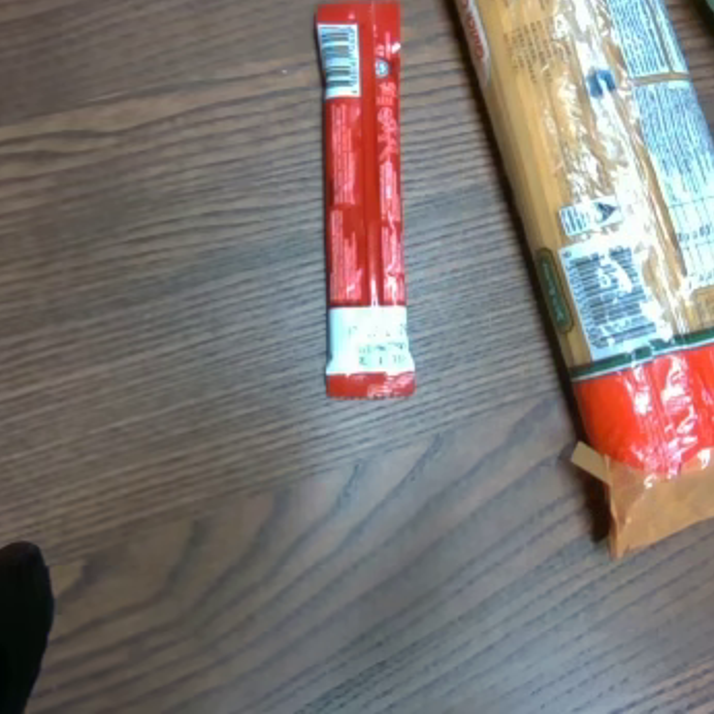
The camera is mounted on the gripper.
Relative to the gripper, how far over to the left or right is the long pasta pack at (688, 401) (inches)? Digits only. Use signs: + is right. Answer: +4.3
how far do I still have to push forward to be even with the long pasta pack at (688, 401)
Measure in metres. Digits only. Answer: 0.141
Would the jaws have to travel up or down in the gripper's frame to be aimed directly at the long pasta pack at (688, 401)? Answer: down
